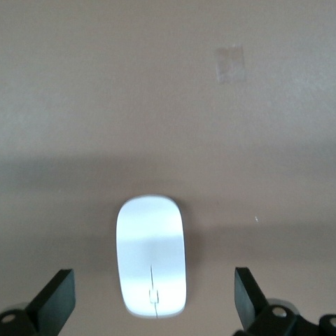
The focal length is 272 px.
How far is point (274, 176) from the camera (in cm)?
23.1
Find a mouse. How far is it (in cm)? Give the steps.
Location: (152, 255)
Edge pixels: (117, 259), (185, 255)
Size in pixels = sqrt((185 - 117)^2 + (259 - 255)^2) = 68 px
Physical size: about 6.0 cm
Depth = focal length * physical size / size in pixels = 272 * 6.0 / 68 = 24.0 cm
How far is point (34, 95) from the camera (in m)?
0.225
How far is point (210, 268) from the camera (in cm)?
24.4
